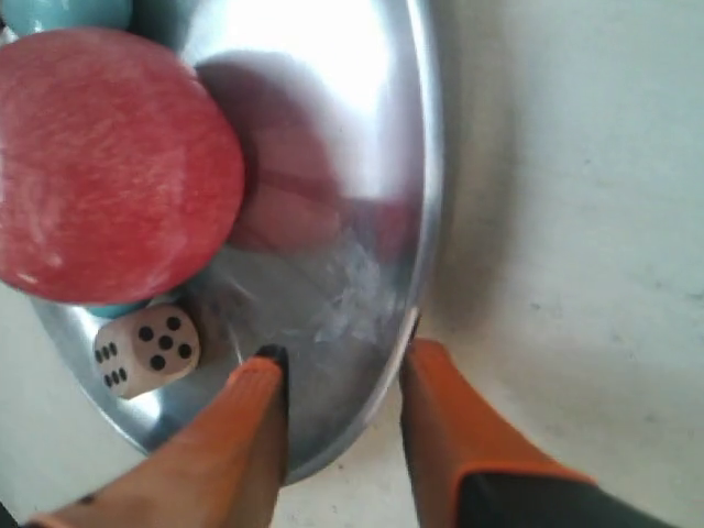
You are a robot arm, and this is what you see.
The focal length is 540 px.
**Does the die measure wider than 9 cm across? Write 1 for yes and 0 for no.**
0

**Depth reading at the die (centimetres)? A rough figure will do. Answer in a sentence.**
That's 19 cm.

